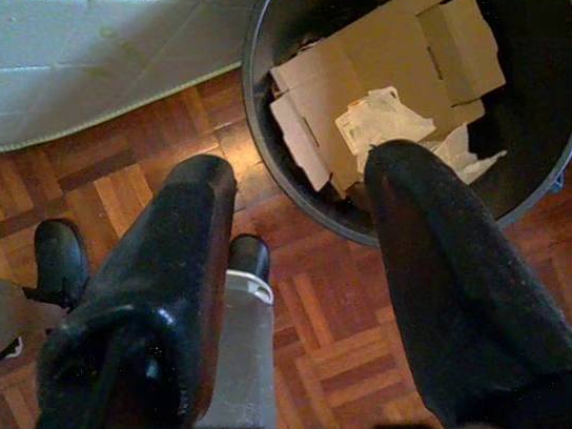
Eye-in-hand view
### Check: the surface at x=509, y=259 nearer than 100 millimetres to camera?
yes

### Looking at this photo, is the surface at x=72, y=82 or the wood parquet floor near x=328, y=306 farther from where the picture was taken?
the wood parquet floor near x=328, y=306

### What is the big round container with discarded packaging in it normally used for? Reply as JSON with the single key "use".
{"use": "holding rubbish"}

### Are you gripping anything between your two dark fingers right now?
No, nothing is gripped between your two fingers.

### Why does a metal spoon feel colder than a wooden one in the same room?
Metal conducts heat away from your hand faster than wood does.

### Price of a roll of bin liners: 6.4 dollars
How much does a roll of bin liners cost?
6.4 dollars

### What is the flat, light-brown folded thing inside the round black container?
a piece of cardboard

